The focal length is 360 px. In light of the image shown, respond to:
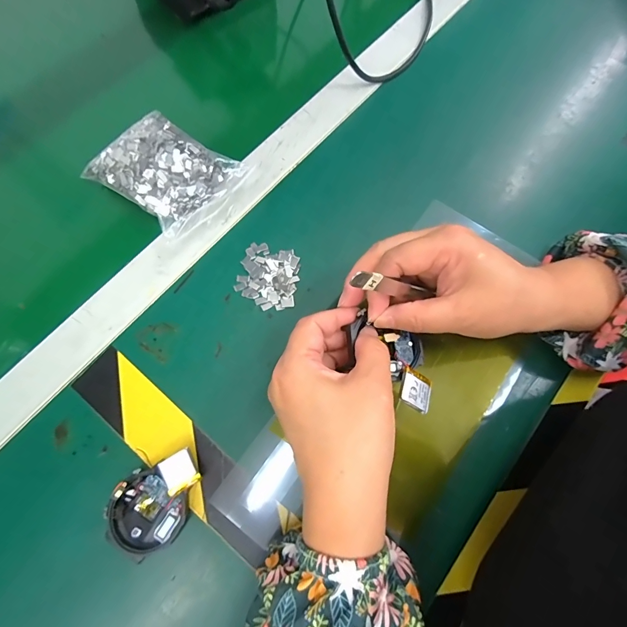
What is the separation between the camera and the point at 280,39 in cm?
59.8

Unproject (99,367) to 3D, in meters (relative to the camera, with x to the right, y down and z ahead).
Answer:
(-0.161, 0.041, 0.271)

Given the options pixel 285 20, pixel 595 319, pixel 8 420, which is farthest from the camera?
pixel 285 20

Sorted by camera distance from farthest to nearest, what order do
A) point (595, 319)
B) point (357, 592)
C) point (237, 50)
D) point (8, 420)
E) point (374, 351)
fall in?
1. point (237, 50)
2. point (8, 420)
3. point (595, 319)
4. point (374, 351)
5. point (357, 592)

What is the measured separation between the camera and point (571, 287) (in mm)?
227

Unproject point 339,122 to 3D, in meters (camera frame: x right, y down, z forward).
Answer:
(0.026, -0.187, 0.351)

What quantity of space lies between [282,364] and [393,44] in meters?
0.375

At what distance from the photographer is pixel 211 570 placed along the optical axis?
0.752ft

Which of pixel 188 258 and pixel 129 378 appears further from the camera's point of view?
pixel 188 258

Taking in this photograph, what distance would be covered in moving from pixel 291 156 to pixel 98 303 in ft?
0.688

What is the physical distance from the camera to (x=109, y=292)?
29.1 centimetres

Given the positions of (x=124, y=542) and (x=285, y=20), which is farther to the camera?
(x=285, y=20)

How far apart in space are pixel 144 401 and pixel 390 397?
0.181 meters

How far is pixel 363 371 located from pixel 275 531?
131 millimetres

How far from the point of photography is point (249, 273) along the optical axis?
0.968ft

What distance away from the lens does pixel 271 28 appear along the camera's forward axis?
47.4cm

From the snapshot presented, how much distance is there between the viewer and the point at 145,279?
0.293m

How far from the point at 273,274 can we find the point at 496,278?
0.161 m

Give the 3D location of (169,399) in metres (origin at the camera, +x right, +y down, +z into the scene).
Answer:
(-0.106, 0.063, 0.264)

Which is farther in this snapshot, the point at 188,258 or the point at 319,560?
the point at 188,258

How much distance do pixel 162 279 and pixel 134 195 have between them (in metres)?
0.077

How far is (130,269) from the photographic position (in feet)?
0.978

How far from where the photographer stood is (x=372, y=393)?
18.8 centimetres
